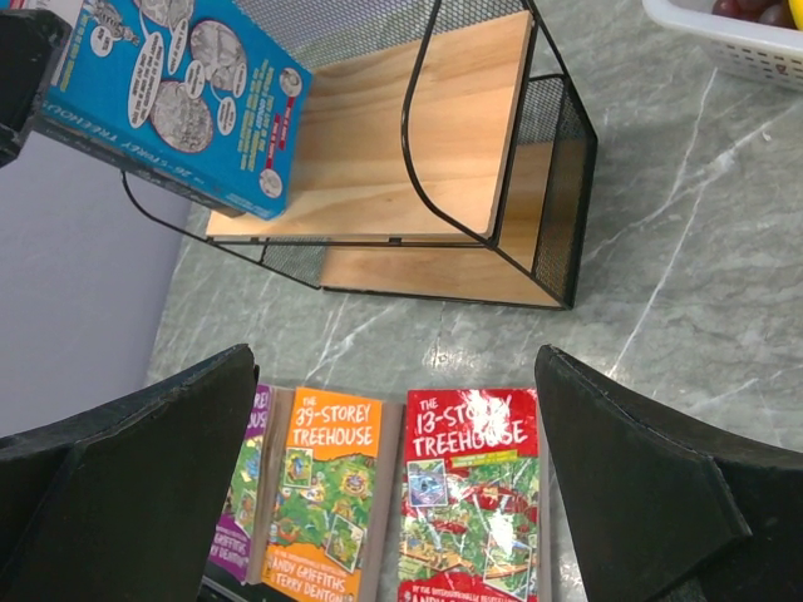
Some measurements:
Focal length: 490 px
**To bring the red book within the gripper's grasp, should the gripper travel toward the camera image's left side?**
no

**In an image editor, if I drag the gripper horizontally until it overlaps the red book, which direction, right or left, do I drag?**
right

